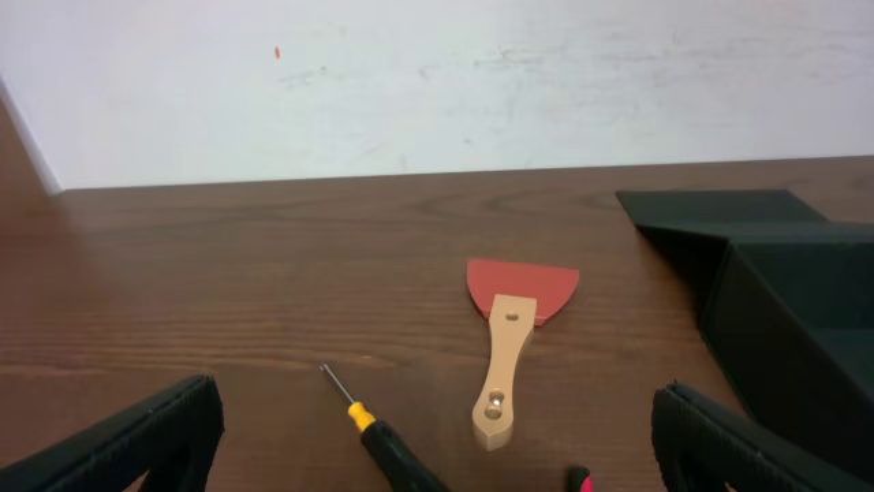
claw tip to the orange-bladed scraper @ column 520, row 291 distance: 276mm
finger-to-screwdriver @ column 402, row 469 gap: 170mm
